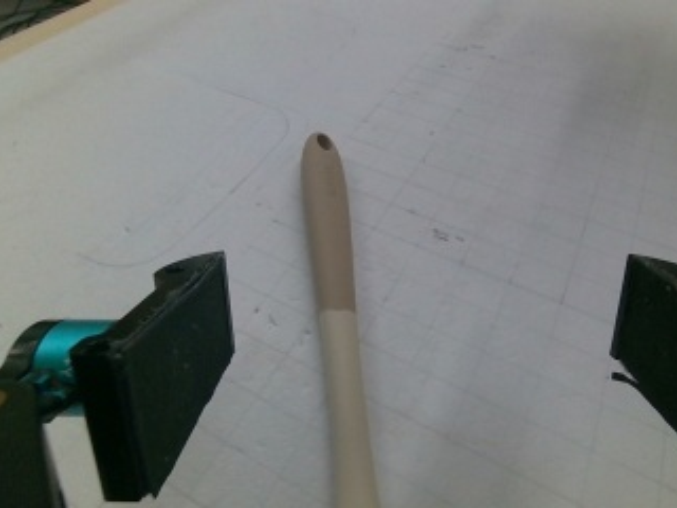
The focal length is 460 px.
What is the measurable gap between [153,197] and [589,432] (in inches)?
9.13

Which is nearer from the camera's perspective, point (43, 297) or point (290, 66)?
point (43, 297)

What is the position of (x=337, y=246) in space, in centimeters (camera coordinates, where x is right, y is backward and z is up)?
(0.0, -21.5, 0.3)

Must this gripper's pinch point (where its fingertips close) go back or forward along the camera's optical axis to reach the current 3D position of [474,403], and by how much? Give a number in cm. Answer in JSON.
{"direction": "forward", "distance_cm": 6.1}

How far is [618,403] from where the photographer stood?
0.556 ft

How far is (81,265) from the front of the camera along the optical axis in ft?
0.736

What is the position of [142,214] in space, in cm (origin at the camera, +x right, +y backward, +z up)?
(-10.0, -24.4, 2.0)

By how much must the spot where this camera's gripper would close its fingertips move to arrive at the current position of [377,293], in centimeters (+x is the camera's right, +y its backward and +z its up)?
(-0.1, -9.4, -1.0)

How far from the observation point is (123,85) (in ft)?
1.061

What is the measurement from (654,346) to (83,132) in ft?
1.026

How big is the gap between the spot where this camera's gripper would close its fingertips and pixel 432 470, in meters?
0.084

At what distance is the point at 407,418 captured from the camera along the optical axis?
0.171m

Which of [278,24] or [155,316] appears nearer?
[155,316]

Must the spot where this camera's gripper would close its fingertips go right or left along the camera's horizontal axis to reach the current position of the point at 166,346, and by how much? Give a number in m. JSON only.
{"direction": "left", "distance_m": 0.046}

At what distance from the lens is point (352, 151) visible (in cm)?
27.0

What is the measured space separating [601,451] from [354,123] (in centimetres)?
21.8

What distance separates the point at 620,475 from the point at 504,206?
0.134 metres

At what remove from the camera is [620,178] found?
0.249 m

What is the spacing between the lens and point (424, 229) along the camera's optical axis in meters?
0.230

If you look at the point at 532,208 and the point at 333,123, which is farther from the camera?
the point at 333,123

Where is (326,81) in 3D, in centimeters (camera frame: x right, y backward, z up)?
(-0.7, -32.0, 12.0)

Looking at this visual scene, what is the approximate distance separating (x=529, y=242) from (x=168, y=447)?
0.195 meters

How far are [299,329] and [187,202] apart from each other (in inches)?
3.96

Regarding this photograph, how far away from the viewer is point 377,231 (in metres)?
0.230

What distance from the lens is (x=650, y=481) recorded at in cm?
15.2

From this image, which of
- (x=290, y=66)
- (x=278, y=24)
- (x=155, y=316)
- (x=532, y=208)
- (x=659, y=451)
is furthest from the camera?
(x=278, y=24)

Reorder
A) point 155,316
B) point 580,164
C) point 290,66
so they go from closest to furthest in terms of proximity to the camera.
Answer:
point 155,316 → point 580,164 → point 290,66
